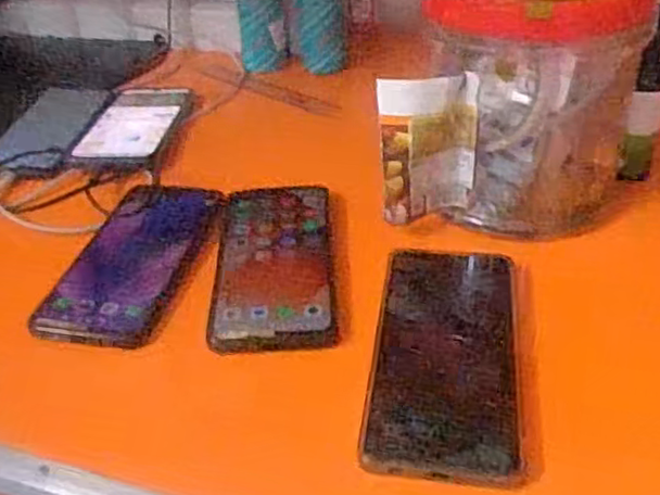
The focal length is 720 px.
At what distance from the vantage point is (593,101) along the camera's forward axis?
1.525ft

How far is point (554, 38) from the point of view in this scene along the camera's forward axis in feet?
1.435

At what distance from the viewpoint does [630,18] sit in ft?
1.476

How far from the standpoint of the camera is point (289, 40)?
781 millimetres

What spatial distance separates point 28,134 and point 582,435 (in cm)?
53.1

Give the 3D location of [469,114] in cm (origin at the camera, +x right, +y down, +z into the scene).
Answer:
(9.0, -8.6, 47.6)

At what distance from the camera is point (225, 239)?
1.666 feet

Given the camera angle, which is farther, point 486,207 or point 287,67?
point 287,67

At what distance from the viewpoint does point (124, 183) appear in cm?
57.8

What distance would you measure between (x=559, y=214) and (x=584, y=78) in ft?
0.306

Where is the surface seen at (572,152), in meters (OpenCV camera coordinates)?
(0.156, -0.061, 0.477)

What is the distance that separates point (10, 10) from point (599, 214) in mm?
842

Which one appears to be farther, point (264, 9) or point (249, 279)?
point (264, 9)

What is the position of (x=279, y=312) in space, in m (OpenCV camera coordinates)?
(-0.031, 0.039, 0.442)

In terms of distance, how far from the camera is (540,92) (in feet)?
1.499

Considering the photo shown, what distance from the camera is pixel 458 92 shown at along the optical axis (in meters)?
0.467

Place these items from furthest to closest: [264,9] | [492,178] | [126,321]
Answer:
[264,9] > [492,178] > [126,321]

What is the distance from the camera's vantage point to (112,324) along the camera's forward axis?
44.1 cm

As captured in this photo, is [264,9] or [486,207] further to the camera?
[264,9]

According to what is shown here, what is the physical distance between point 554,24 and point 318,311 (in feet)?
0.718

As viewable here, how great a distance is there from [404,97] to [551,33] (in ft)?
0.309

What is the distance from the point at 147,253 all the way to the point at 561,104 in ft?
0.940

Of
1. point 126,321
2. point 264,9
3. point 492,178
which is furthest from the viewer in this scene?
point 264,9
